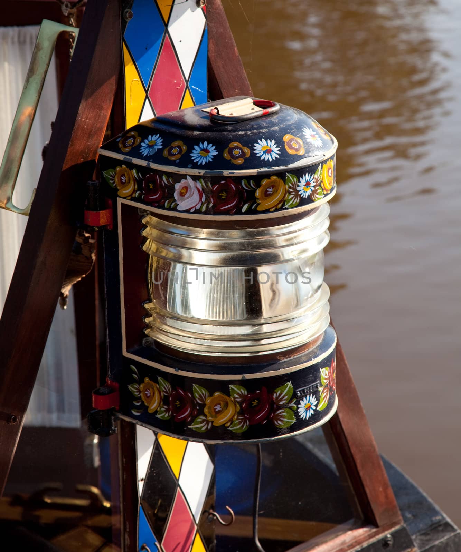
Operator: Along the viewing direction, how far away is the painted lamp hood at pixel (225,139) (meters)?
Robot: Depth: 1.01 m.
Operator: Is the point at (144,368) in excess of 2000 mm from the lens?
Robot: No.
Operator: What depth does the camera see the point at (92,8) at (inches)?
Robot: Around 42 in.
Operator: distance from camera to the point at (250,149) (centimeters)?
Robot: The point at (250,149) sits about 101 cm away.
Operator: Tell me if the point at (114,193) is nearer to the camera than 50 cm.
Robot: No.
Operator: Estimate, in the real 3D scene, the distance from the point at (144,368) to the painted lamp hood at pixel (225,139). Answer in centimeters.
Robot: Somewhere around 24 cm.
